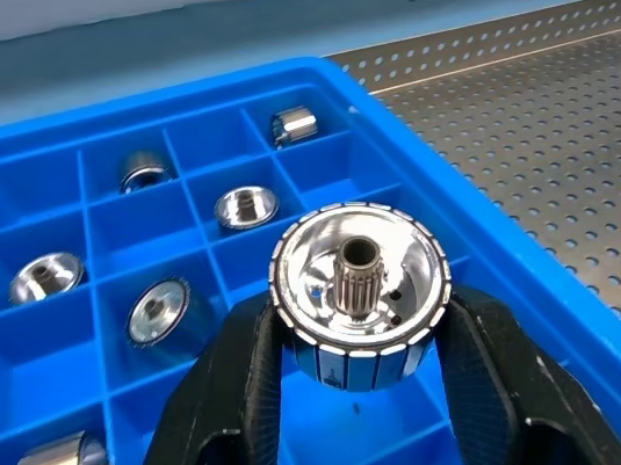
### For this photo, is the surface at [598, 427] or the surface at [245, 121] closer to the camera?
surface at [598, 427]

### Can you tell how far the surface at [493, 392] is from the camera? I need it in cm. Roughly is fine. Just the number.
7

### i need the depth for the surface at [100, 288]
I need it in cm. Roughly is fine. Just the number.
19

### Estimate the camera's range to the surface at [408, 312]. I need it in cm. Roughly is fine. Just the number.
9

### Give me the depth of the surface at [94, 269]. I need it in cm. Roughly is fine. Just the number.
20

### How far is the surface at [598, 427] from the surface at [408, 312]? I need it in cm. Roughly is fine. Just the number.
4

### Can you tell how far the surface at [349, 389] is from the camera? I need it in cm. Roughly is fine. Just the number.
10

